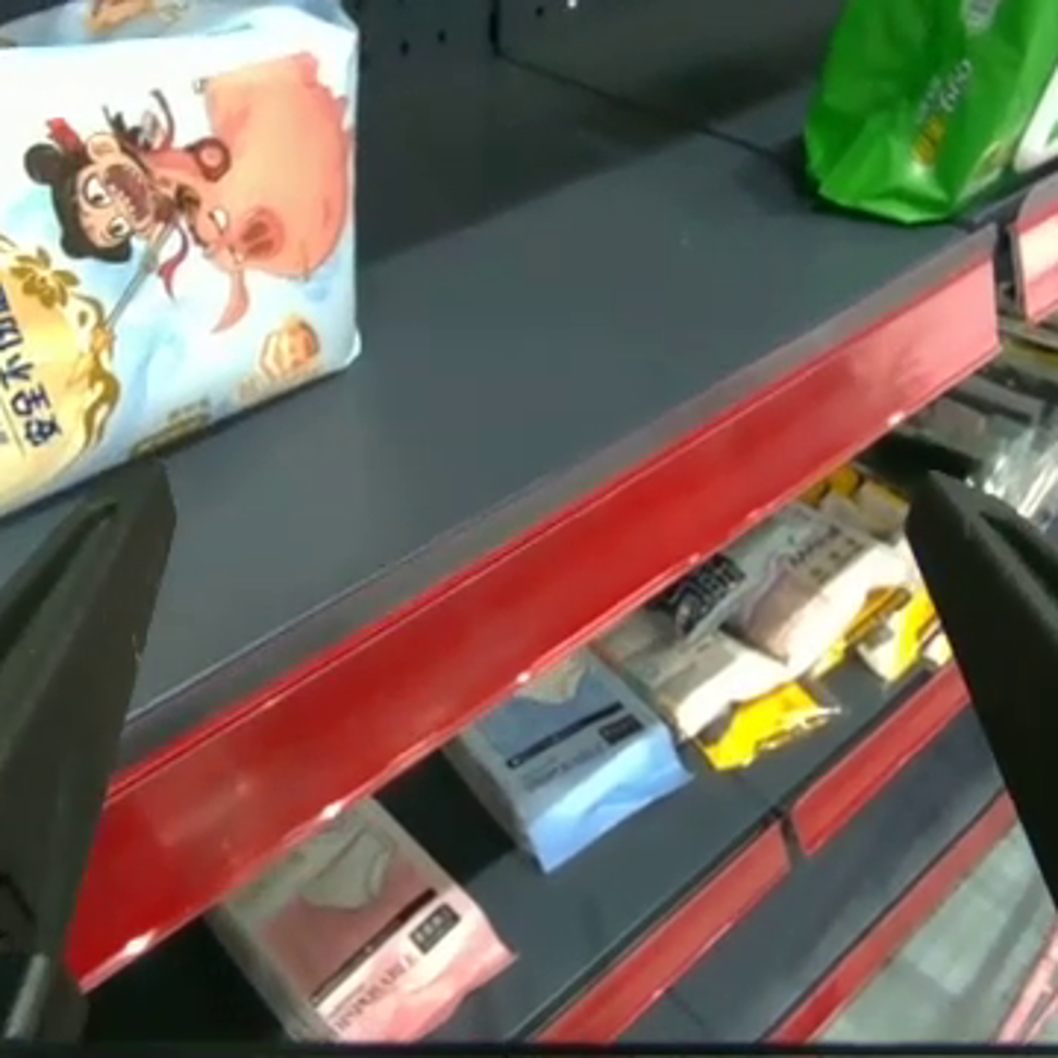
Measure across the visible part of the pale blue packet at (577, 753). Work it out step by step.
Physical size ≈ 12.6 cm
Endpoints: (491, 811), (647, 707)
Size in pixels = √((647 − 491)² + (811 − 707)²) = 187 px
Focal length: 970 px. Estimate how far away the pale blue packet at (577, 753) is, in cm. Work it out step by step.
Distance from the camera = focal length × physical size / size in pixels = 970 × 12.6 / 187 = 65.4 cm
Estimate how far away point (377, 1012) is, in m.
0.53
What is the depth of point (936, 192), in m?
0.36
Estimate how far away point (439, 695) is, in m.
0.26
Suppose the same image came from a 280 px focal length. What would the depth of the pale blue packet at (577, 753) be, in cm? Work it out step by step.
Distance from the camera = focal length × physical size / size in pixels = 280 × 12.6 / 187 = 18.9 cm
